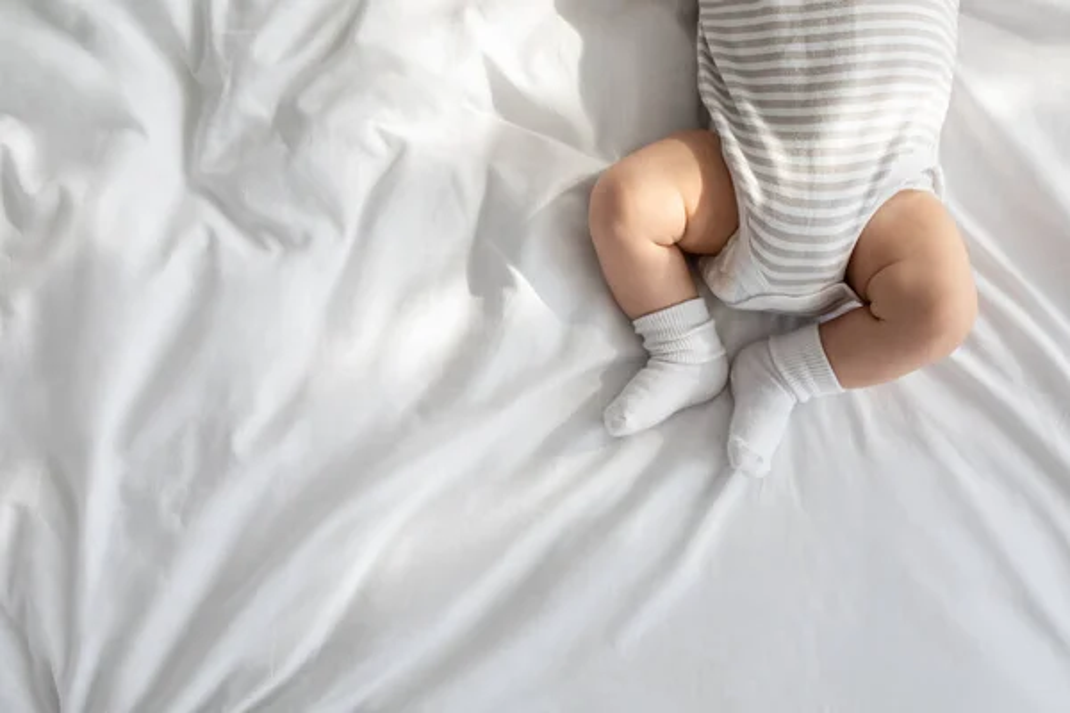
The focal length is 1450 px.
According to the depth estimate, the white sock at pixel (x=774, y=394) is 93 cm from the camera.
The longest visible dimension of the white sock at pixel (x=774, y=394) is 11 cm.
